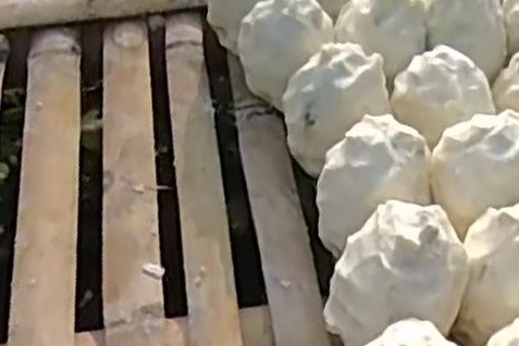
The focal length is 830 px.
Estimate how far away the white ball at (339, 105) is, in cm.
67.2
